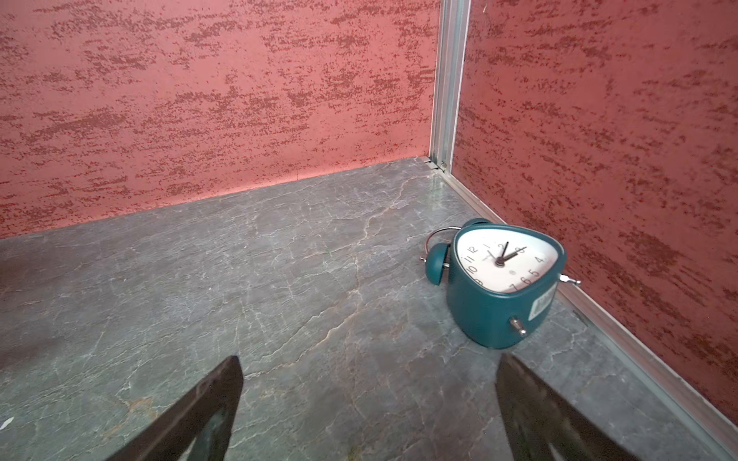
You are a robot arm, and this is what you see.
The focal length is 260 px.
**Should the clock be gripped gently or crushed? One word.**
Gently

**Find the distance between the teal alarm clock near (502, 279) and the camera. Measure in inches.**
7.3 in.

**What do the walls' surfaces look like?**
They are reddish-pink with darker, patchy streaks.

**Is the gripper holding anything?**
No, the gripper is empty.

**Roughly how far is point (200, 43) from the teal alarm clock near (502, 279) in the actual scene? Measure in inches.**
17.0 in.

